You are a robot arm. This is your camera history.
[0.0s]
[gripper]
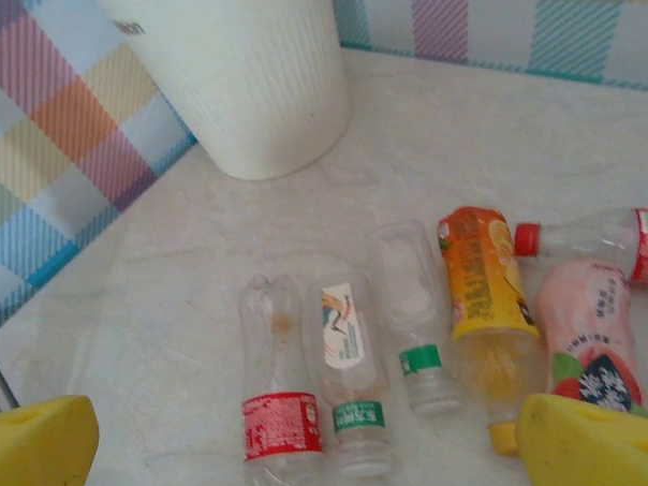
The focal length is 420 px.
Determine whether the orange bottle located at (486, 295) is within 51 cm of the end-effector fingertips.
yes
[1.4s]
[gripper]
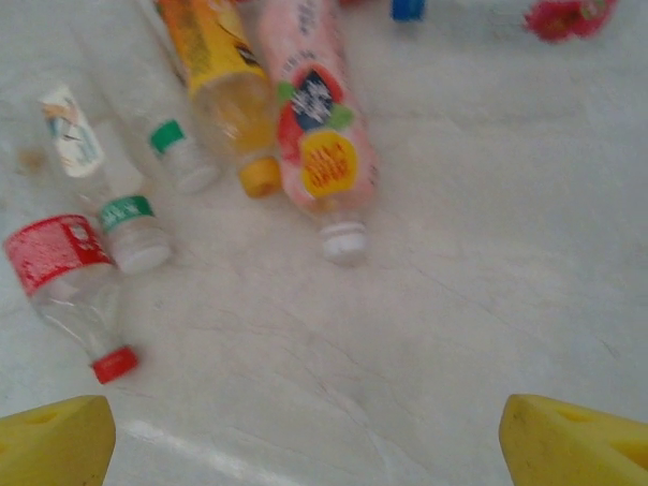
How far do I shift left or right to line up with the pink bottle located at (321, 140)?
right by 1.1 cm
